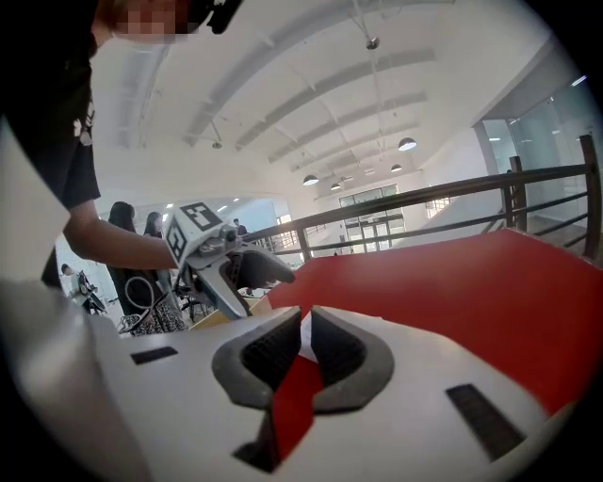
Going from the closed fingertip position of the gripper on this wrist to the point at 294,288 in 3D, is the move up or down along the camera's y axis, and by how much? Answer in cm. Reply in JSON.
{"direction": "down", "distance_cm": 17.1}

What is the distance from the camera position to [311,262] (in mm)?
902

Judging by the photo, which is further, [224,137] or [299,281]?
[224,137]

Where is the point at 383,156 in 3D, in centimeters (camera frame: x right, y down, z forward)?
(374.8, -371.4, 552.6)

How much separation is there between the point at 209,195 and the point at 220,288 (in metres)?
4.219

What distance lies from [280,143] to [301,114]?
1.492 metres

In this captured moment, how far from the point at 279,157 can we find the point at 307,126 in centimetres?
165.4

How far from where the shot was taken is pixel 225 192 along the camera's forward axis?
3806 mm

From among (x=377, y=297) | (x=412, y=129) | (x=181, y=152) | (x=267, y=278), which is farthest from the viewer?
(x=412, y=129)

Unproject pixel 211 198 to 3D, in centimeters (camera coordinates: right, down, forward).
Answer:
(-249.5, -107.0, 344.0)

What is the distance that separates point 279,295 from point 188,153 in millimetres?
4268

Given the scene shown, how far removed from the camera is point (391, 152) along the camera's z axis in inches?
206.74

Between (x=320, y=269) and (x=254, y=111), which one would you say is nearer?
(x=320, y=269)

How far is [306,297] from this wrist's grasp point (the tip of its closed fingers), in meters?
0.435

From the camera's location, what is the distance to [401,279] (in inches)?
16.62

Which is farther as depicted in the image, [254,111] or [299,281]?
[254,111]

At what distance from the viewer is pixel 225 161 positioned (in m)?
3.719

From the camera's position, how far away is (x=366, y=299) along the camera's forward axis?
38.7 cm

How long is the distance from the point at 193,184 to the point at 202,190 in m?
0.282

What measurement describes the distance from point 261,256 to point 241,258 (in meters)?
0.033

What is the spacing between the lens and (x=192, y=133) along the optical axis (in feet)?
7.953

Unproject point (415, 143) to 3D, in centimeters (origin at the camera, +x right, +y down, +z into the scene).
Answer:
(294.0, -243.3, 270.2)

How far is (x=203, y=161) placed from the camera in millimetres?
3123

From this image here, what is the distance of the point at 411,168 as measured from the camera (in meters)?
5.078

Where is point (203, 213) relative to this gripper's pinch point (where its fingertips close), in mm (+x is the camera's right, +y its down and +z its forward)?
(-146, -90, 87)

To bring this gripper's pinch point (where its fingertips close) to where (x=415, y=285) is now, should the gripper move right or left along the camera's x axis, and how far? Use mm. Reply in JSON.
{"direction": "right", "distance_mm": 352}

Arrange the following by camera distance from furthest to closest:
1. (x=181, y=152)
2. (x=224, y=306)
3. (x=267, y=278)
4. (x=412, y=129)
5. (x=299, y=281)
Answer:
(x=412, y=129) > (x=181, y=152) > (x=299, y=281) > (x=267, y=278) > (x=224, y=306)
